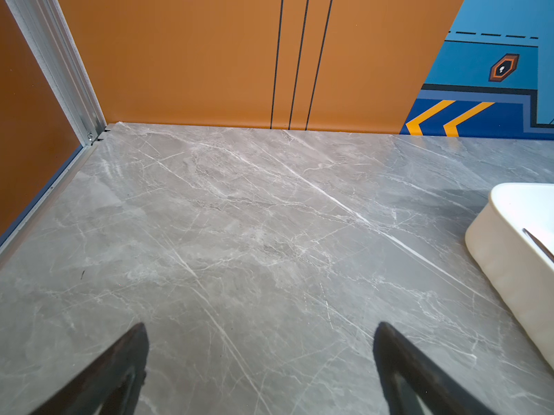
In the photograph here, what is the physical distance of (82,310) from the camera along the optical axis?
20.1 centimetres

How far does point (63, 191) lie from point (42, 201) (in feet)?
0.135

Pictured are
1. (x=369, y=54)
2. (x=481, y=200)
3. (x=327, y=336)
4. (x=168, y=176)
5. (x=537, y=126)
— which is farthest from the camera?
(x=537, y=126)

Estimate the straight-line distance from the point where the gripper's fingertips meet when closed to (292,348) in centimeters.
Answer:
12.6

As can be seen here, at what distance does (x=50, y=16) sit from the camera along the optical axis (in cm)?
32.4

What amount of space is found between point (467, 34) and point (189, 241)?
547 mm

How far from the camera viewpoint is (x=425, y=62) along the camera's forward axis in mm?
431

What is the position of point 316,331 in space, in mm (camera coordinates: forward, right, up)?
(214, 35, -104)

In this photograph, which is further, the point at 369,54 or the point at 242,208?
the point at 369,54

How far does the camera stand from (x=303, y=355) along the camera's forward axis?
0.654 ft

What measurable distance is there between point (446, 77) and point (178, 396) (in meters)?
0.603

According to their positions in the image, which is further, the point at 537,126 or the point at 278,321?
the point at 537,126

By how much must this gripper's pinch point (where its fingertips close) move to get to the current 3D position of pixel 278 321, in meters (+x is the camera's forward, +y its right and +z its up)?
(0.121, 0.007, -0.048)

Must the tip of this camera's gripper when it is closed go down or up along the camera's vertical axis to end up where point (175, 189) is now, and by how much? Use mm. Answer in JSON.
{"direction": "up", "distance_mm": 73}

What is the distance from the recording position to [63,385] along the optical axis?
0.166 m

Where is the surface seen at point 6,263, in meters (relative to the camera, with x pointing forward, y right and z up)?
(0.221, -0.273, -0.053)

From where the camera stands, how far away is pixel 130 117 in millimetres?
444

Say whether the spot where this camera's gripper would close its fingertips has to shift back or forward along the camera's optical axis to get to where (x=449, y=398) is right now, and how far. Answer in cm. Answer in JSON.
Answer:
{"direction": "back", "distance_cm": 3.1}

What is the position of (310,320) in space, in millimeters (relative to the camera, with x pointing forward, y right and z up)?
(219, 30, -98)

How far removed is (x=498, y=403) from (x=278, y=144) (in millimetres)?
379

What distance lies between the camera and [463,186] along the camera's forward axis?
386 millimetres

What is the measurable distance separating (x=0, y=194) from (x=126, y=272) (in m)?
0.203

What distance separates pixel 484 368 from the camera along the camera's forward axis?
0.209 m

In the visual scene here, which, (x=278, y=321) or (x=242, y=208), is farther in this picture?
(x=242, y=208)

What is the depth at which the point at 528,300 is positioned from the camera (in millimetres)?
222

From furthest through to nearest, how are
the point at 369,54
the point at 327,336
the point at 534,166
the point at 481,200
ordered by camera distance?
the point at 534,166 > the point at 369,54 > the point at 481,200 > the point at 327,336

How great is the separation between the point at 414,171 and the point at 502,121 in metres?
0.306
